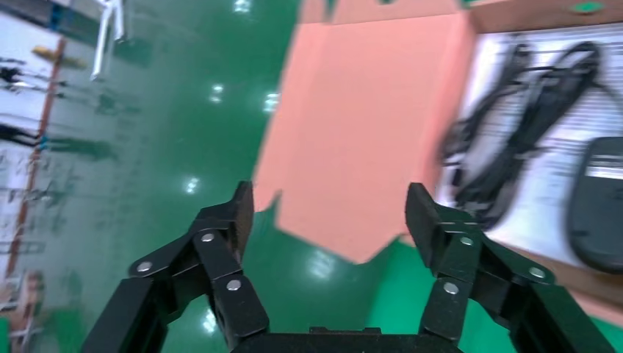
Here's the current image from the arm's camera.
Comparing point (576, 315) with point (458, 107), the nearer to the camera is point (576, 315).
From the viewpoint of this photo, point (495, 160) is 27.6 cm away.
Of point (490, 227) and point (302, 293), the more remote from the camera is point (302, 293).
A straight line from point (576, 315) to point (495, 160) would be 21.8 cm long.
